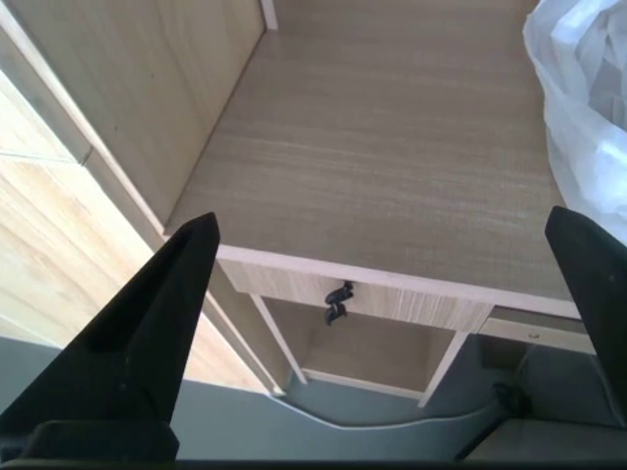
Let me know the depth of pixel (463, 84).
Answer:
~46.2 cm.
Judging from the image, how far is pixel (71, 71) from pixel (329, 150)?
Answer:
~22.8 cm.
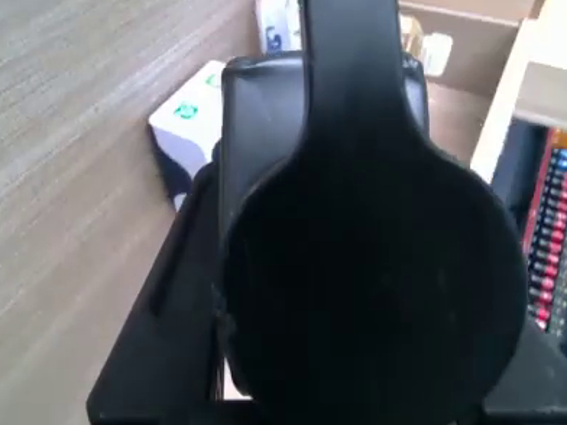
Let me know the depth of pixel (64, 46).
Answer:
~26.8 cm.
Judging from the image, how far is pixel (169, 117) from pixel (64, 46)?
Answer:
~10.1 cm.
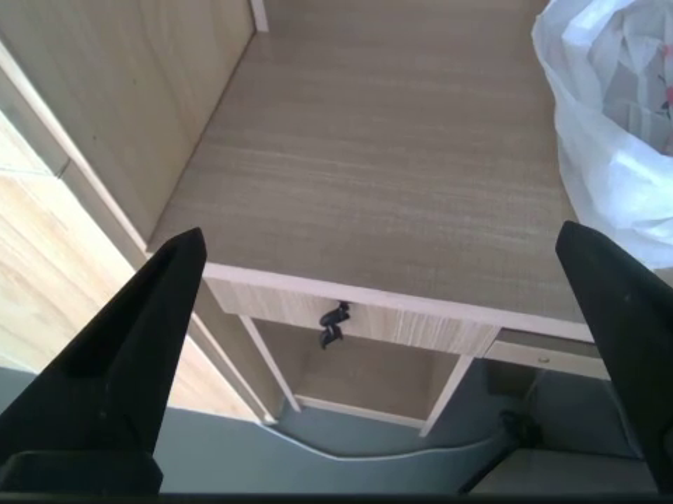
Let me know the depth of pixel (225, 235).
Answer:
~38.3 cm.
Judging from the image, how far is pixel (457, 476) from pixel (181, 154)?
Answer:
~79.3 cm.
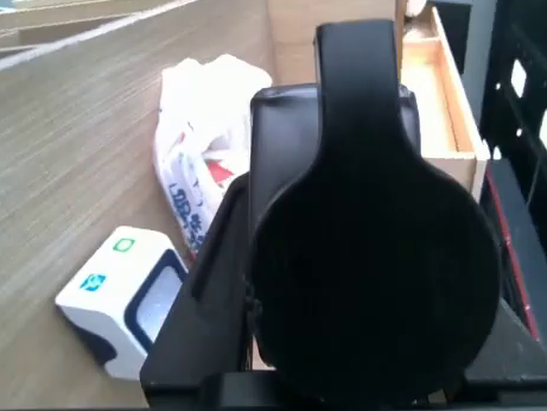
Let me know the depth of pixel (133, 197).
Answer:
~39.3 cm.
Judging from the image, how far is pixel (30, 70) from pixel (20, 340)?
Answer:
~19.3 cm.
